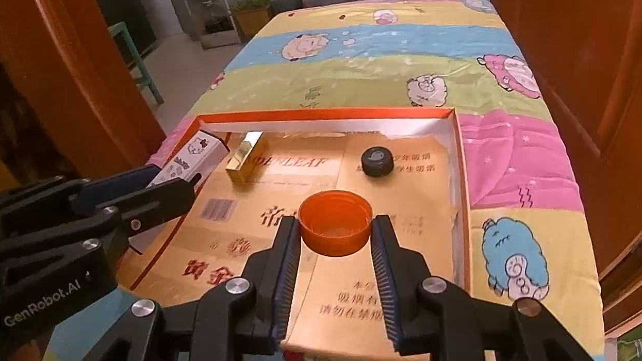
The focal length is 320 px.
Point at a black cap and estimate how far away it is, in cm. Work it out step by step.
Position in the image: (379, 163)
Edges: (361, 161), (393, 161)
Size in pixels = 393 − 361 = 32 px
Actual size ≈ 2.9 cm
Distance = focal length × actual size ÷ size in pixels = 320 × 2.9 ÷ 32 = 29.0 cm
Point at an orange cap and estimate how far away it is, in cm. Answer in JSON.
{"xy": [335, 219], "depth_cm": 12.7}
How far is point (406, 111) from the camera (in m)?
0.306
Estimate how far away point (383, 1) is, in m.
0.631
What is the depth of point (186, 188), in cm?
14.4
